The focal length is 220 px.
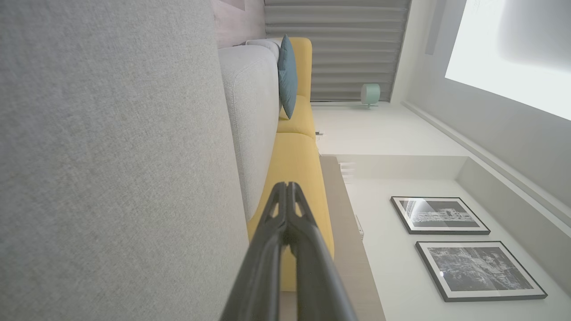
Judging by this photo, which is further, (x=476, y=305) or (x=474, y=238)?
(x=474, y=238)

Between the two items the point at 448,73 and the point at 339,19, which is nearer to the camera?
the point at 448,73

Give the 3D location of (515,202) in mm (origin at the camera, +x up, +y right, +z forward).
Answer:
(-247, 1741, 1572)

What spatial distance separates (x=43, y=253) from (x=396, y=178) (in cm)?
245.7

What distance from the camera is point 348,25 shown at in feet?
10.394

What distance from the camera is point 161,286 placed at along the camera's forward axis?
0.205 meters

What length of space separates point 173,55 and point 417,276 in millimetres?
1622

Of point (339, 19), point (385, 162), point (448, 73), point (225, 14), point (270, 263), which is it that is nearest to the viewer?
point (270, 263)

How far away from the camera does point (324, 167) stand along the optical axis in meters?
1.923

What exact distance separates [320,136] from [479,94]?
1720mm

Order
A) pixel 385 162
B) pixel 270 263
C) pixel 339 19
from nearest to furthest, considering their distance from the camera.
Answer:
1. pixel 270 263
2. pixel 385 162
3. pixel 339 19

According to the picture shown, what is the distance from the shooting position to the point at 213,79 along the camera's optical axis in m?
0.337

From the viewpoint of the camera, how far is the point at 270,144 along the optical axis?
3.642 feet

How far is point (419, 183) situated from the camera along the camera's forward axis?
214.9 cm

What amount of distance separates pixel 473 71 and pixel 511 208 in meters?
1.623

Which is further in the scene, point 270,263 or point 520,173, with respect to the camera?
point 520,173

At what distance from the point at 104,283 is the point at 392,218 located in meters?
1.899

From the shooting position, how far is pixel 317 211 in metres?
0.998

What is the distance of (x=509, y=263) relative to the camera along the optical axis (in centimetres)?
134.1

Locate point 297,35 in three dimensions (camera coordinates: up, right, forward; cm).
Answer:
(204.9, 18.5, 327.2)

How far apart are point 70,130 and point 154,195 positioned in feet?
0.282

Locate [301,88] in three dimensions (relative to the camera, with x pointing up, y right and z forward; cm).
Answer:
(104.7, 20.9, 279.7)

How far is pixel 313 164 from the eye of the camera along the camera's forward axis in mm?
1375
